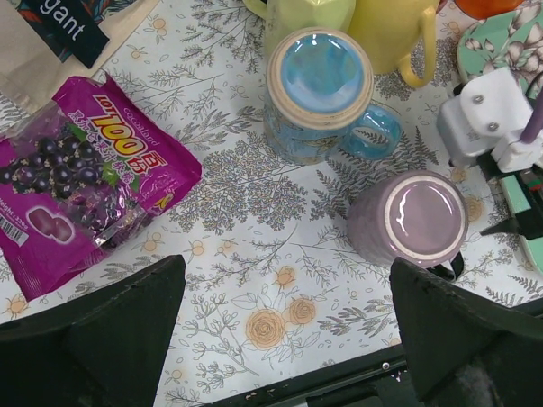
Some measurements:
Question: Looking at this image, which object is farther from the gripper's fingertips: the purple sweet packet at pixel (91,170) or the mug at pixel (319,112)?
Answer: purple sweet packet

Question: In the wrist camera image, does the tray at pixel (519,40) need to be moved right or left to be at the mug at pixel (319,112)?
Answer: left

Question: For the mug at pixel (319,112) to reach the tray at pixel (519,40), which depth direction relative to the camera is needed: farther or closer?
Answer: farther

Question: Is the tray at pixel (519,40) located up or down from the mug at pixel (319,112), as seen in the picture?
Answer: up

